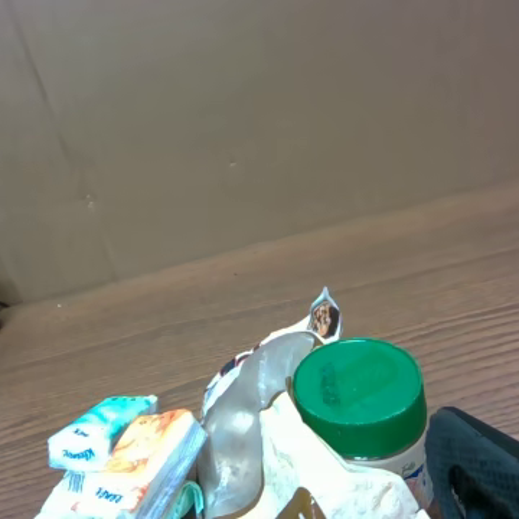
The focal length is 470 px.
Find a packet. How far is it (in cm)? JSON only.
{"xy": [81, 444], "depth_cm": 30.8}
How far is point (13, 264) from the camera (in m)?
0.65
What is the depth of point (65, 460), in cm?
30.8
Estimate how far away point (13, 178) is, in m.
0.60
